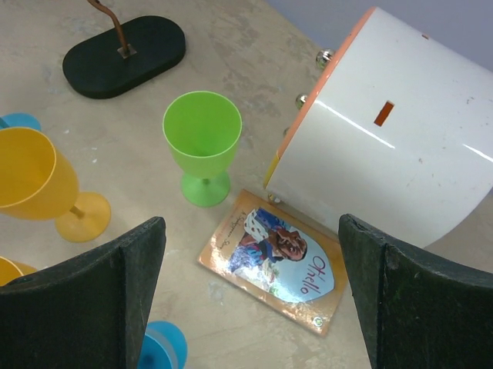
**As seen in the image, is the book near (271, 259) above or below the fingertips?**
Below

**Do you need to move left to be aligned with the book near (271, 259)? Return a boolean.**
False

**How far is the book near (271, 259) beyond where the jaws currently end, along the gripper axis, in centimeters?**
Approx. 11.0 cm

